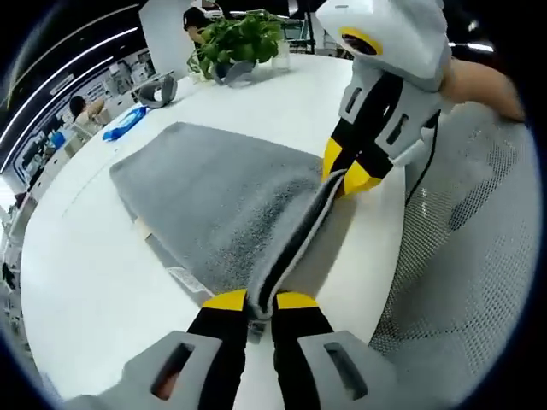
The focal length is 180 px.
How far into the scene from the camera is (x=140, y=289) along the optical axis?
135 millimetres

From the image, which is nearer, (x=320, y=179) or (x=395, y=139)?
(x=395, y=139)

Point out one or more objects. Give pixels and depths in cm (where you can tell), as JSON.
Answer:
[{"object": "grey mesh chair", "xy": [461, 273]}, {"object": "white desk", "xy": [77, 273]}, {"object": "blue packet", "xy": [124, 124], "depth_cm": 40.6}, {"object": "potted plant", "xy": [239, 38]}, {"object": "grey towel", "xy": [214, 192], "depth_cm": 17.9}]

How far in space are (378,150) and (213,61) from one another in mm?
665

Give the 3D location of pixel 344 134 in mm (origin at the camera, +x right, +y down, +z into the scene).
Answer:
(71, -66, 144)

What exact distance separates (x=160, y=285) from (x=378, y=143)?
224 millimetres

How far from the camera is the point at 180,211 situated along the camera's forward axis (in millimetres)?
166

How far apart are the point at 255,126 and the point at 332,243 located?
0.230 metres

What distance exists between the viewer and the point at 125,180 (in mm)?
218

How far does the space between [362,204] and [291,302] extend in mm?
138

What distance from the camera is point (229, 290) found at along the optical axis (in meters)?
0.118

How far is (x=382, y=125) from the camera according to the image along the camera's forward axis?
0.109 metres

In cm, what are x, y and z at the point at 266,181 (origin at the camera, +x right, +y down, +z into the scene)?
(0.0, -2.6, 18.2)

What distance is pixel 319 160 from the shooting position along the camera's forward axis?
20.5 cm

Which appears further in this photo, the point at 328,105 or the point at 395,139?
the point at 328,105

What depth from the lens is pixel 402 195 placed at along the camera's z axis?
0.178m

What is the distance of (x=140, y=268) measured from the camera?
14.9cm

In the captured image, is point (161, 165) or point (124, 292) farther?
point (161, 165)
